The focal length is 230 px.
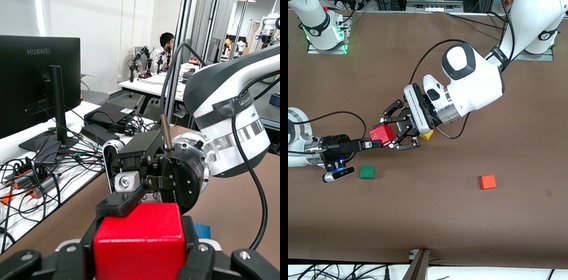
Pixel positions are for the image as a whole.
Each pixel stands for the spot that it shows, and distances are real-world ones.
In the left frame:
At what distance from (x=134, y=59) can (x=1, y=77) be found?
1968 mm

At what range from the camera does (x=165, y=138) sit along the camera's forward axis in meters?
0.29

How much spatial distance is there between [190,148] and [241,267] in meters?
0.24

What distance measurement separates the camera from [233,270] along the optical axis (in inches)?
4.00

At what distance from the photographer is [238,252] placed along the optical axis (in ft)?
0.34

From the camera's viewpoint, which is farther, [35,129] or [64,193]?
[35,129]

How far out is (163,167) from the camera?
0.797 feet

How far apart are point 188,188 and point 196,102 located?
18.2cm

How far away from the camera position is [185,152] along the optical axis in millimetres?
310

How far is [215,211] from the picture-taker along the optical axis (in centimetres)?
73.5

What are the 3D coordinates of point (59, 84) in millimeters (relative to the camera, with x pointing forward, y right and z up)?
(899, -311, 215)

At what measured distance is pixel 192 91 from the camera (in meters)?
0.40

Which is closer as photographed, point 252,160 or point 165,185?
point 165,185

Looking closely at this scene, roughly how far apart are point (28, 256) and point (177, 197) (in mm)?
200

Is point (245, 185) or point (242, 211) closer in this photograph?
point (242, 211)

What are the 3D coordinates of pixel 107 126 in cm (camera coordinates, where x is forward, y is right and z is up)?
(119.6, -17.0, 6.8)

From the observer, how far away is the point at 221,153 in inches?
15.19

